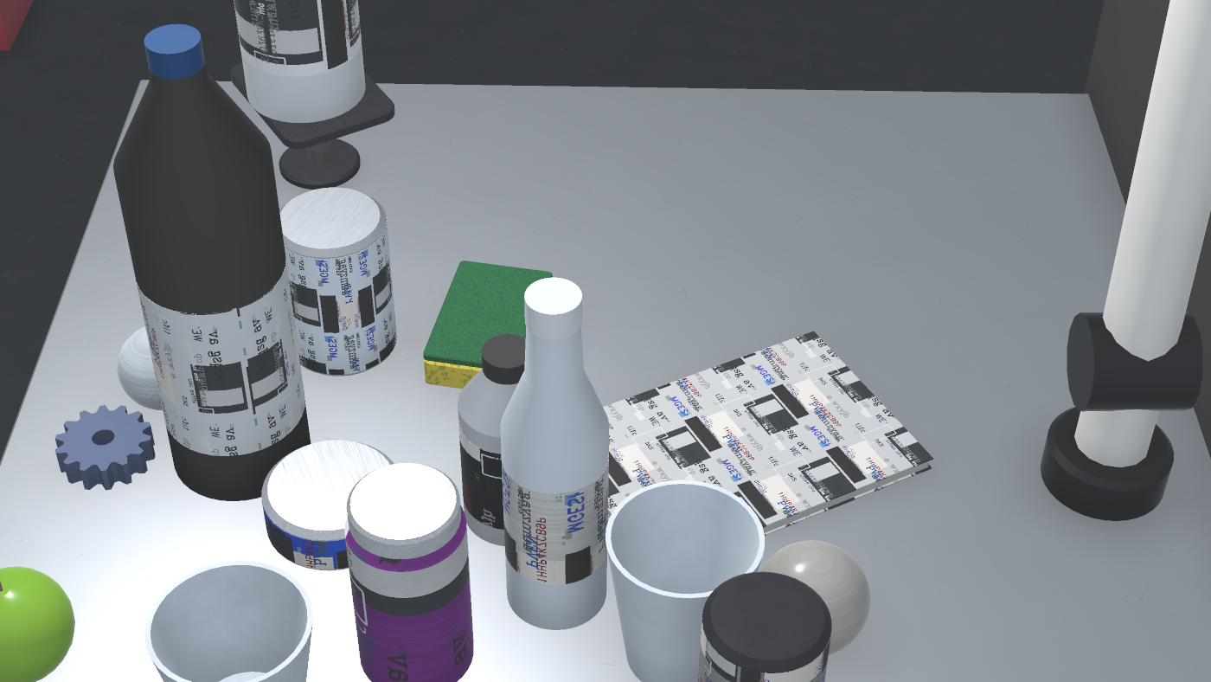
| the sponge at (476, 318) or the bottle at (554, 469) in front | bottle |
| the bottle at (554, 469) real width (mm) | 58 |
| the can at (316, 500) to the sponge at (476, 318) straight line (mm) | 198 |
